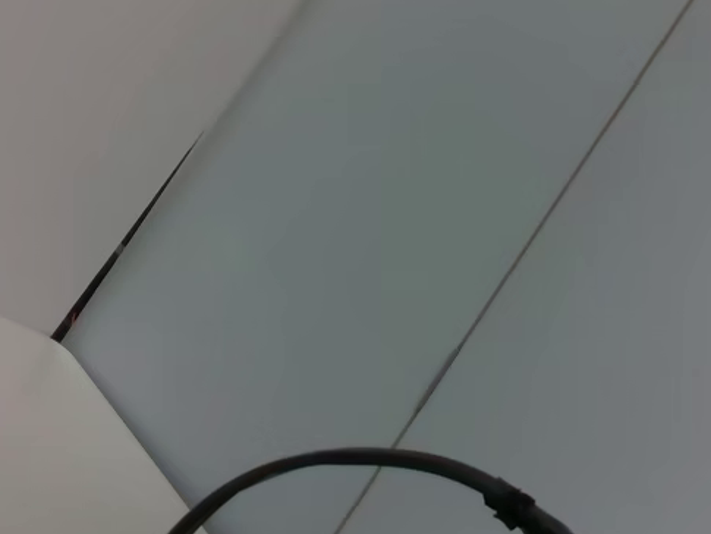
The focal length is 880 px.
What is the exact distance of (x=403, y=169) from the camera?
2.182 feet

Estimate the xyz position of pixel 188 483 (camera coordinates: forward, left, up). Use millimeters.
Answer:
(668, 123, -160)

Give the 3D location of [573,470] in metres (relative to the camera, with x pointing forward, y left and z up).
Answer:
(0.493, -0.121, -0.113)

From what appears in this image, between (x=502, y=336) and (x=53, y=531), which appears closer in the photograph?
(x=53, y=531)

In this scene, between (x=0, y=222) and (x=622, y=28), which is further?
(x=0, y=222)

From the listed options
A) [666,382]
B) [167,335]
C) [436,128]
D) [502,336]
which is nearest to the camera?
[666,382]

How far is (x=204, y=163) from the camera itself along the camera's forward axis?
2.716 feet

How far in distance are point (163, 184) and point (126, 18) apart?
0.509 feet

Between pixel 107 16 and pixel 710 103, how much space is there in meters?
0.48

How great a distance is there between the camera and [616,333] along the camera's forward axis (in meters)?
0.51

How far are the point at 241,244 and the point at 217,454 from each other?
0.585 feet

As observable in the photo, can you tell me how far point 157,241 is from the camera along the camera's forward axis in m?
0.82

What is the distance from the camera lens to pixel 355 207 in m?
0.68

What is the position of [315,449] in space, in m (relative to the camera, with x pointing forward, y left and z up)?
(0.610, 0.027, -0.125)

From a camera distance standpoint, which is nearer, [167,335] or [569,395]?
[569,395]

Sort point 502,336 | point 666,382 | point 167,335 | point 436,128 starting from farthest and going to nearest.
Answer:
point 167,335
point 436,128
point 502,336
point 666,382

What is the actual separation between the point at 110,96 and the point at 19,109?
0.246ft

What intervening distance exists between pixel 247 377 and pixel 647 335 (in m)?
0.31

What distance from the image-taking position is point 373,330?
62.2 centimetres

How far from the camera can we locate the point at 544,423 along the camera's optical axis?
1.689 feet

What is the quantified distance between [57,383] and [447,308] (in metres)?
0.34

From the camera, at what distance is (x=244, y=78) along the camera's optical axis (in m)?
0.84

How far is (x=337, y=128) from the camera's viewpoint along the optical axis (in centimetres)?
73.2
